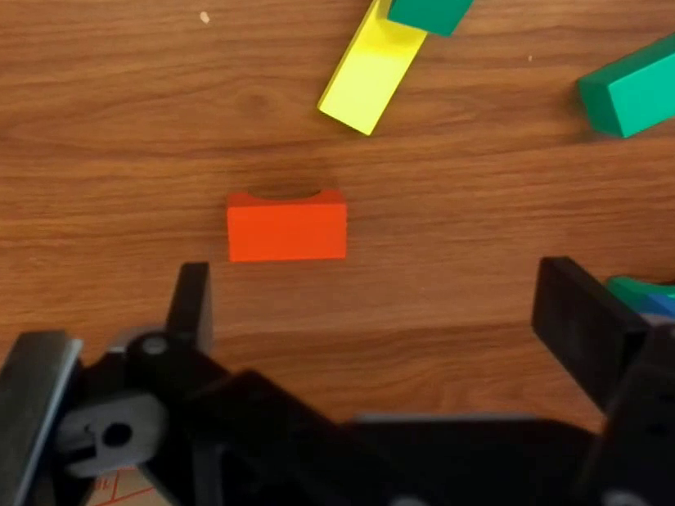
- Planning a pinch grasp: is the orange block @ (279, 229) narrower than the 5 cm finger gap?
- Yep
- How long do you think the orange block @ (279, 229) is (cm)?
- Approximately 6 cm
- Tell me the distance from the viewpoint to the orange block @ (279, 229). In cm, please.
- Approximately 31 cm
